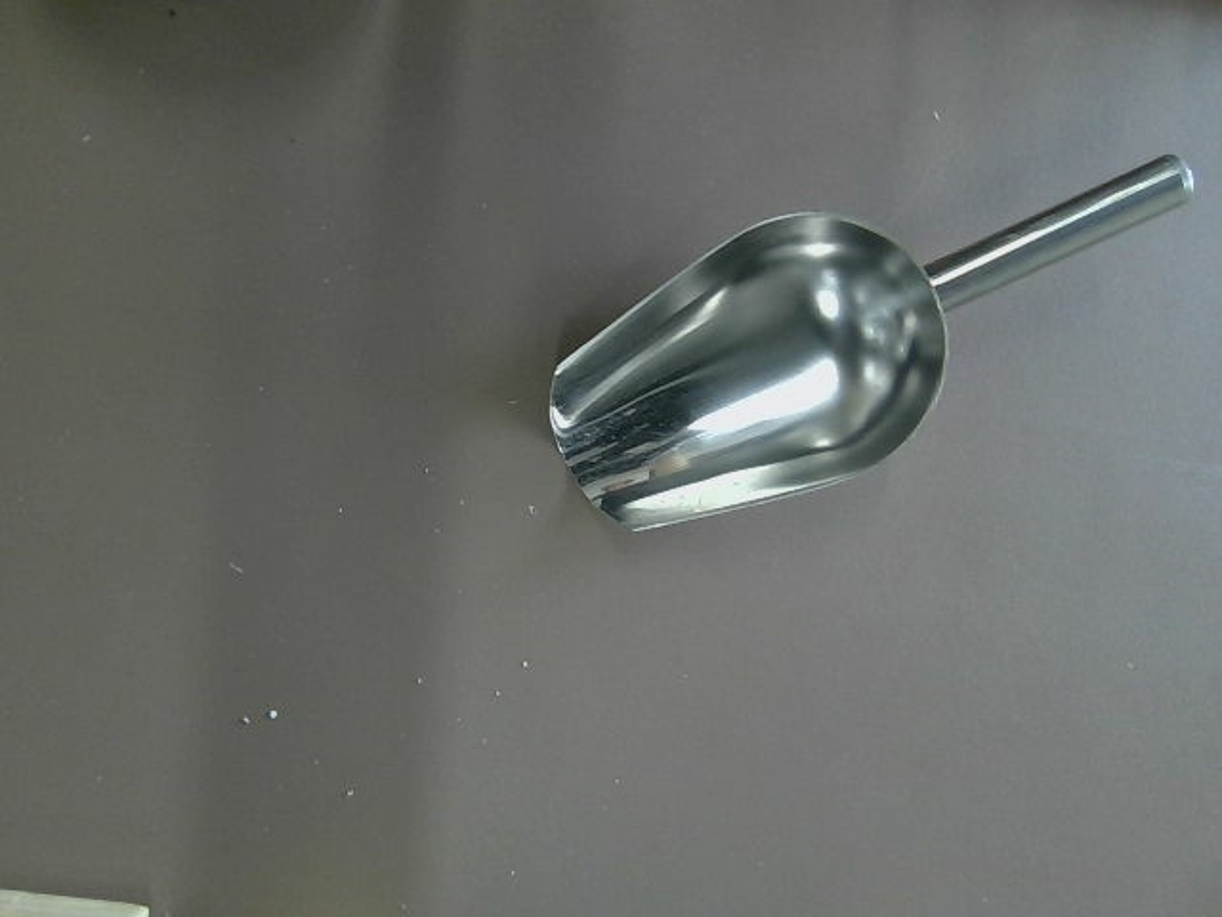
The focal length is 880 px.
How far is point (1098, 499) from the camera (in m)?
0.36
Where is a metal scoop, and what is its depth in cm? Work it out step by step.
Location: (764, 390)
Opposite edges: (806, 212), (932, 401)
Size in the image = sqrt((932 - 806)**2 + (401 - 212)**2) = 227 px
Actual size ~ 8.1 cm
Distance = focal length * actual size / size in the image = 880 * 8.1 / 227 = 31.4 cm
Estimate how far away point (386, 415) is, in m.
0.35
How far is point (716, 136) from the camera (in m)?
0.35
